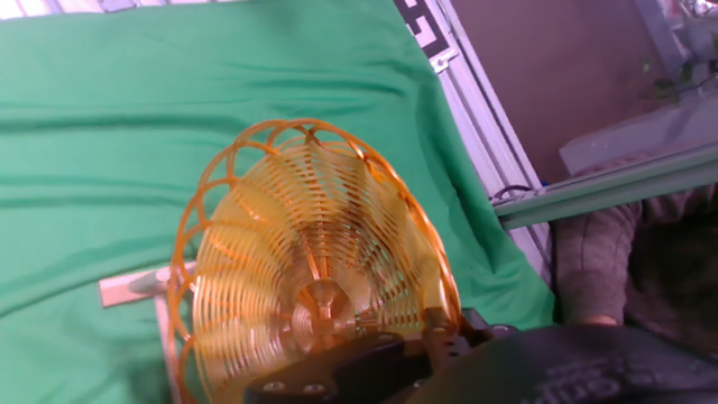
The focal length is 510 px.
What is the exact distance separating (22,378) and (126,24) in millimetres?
287

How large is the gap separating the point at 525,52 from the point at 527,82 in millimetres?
108

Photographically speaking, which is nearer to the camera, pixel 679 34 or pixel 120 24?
pixel 120 24

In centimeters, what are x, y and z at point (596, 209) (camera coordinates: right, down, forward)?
(22.7, 0.5, 50.3)

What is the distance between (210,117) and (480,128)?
1.183ft

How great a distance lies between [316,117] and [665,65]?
1.399 meters

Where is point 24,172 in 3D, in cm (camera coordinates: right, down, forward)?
(-24.7, -2.3, 36.8)

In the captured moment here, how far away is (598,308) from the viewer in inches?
24.21

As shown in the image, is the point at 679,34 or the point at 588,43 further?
the point at 588,43

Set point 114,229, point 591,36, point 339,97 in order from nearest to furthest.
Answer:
point 114,229 < point 339,97 < point 591,36

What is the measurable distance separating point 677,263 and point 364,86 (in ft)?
1.897

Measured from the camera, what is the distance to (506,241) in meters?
0.599

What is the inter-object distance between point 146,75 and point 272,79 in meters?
0.115

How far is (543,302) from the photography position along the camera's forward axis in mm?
651

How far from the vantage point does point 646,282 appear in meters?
0.823

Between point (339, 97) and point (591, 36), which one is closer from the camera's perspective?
point (339, 97)

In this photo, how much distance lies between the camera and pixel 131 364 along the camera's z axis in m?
0.380

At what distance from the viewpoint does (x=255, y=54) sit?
496mm

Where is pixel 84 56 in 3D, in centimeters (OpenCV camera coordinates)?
(-22.6, -11.8, 40.9)

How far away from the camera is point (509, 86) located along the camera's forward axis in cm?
183.9

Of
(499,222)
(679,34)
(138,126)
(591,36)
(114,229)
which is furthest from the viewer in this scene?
(591,36)

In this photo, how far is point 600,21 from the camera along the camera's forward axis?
5.141ft

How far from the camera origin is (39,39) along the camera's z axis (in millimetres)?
393
